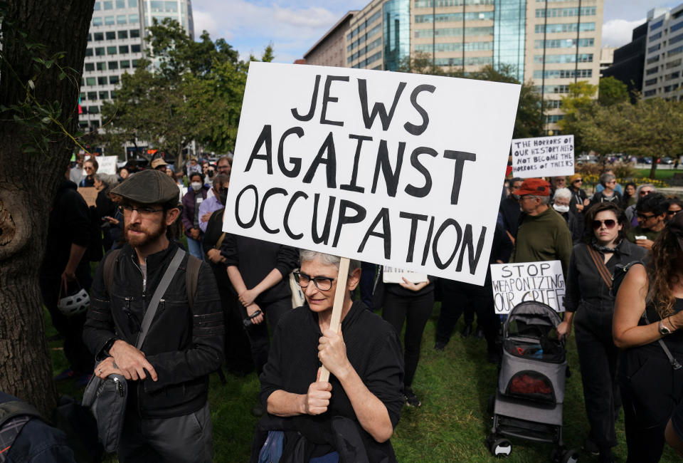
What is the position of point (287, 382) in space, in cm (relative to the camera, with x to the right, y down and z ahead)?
(-24, 68, 201)

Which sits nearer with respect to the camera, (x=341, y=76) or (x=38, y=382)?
(x=341, y=76)

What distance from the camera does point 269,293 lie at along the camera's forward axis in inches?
163

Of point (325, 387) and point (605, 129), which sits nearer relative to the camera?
point (325, 387)

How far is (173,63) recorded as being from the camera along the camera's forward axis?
1941 inches

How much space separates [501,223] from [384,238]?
177 inches

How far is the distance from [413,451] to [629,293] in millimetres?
2227

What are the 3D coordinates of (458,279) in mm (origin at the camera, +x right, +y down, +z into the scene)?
(526, 216, 2008)

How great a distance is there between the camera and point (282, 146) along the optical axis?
2.13m

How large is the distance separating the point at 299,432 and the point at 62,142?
2.62m

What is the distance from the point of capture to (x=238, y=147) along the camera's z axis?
2.21 m

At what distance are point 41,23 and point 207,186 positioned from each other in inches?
220

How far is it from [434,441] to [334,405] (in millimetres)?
2565

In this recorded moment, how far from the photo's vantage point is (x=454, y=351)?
19.6 feet

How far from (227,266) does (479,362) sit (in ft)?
11.2

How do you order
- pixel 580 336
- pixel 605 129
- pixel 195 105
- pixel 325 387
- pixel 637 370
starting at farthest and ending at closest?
pixel 605 129, pixel 195 105, pixel 580 336, pixel 637 370, pixel 325 387

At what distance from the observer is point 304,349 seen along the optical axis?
2.01m

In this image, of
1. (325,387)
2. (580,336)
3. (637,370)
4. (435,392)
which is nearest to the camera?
(325,387)

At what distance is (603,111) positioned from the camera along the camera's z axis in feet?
109

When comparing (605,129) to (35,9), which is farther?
(605,129)

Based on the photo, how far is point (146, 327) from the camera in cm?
237

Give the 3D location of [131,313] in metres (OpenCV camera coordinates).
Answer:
(-1.13, 0.44, 2.40)

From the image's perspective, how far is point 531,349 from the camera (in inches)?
156
